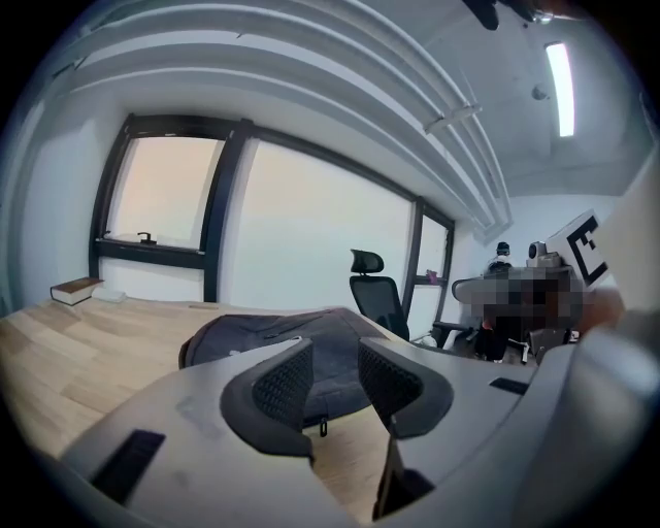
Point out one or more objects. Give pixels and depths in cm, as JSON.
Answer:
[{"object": "bag", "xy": [259, 341], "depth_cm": 32.4}]

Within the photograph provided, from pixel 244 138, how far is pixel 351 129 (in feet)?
2.005

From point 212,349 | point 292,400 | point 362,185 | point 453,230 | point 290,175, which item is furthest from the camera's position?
point 453,230

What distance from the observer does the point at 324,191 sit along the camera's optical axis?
1.021 m

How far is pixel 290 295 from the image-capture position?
3.297 ft

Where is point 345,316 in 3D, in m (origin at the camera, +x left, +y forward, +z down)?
(-0.039, 0.420, 0.146)

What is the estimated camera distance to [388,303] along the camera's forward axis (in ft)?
3.268

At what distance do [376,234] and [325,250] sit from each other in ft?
1.590

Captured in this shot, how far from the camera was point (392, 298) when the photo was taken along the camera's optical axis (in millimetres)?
1046

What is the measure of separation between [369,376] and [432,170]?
1565 millimetres

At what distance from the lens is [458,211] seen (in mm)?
1492

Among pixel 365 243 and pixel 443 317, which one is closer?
pixel 365 243

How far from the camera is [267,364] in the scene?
0.064m

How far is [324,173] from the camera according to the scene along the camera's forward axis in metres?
1.005

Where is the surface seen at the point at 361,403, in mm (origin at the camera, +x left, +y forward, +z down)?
(-46, 194, 220)

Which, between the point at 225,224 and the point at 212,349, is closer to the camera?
the point at 212,349

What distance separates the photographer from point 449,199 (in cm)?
128.0

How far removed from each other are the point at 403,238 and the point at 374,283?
2.253 ft
